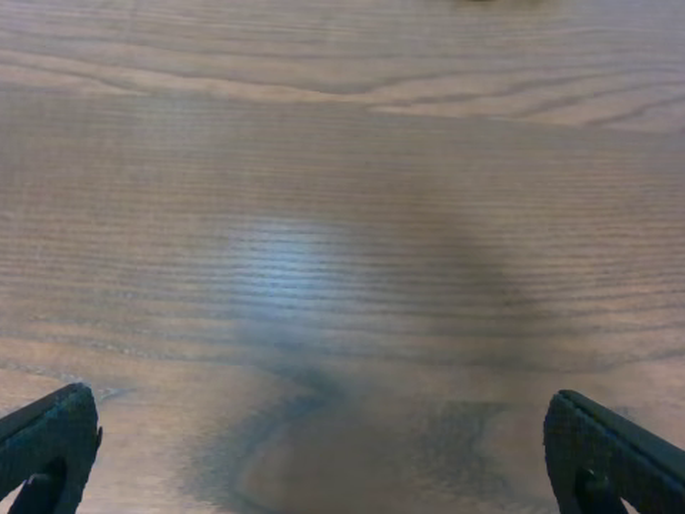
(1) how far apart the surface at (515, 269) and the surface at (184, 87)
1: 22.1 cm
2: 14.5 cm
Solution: 1
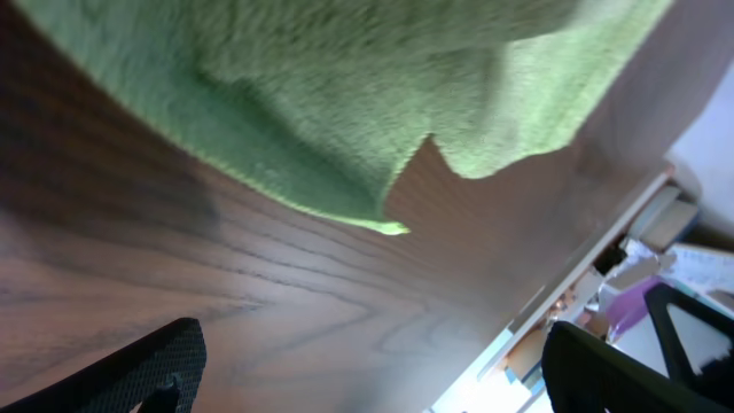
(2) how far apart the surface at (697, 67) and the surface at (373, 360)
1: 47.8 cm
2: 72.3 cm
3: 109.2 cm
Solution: 1
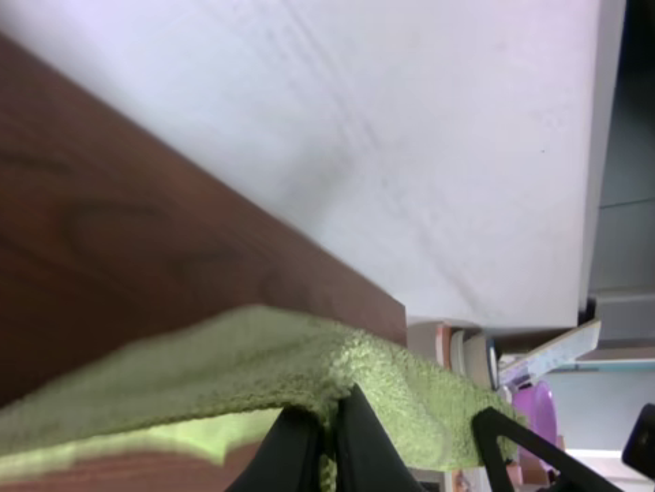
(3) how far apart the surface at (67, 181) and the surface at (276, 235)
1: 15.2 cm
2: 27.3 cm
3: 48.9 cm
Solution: 2
